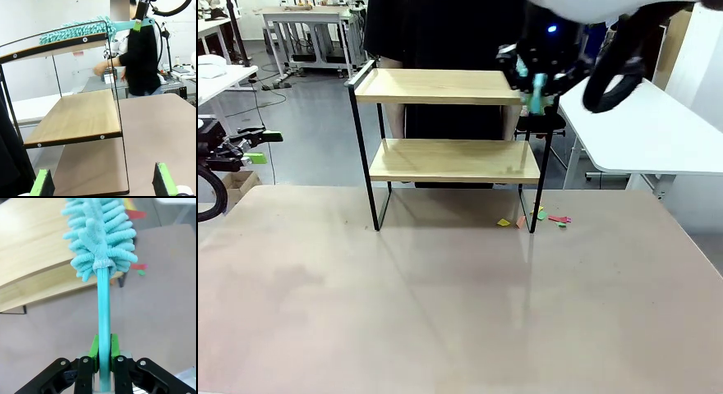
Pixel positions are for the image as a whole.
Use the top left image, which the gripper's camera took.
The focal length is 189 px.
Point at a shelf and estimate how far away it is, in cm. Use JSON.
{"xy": [77, 117], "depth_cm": 46.5}
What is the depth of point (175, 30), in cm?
311.0
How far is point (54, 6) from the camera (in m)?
3.005
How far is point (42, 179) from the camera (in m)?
0.123
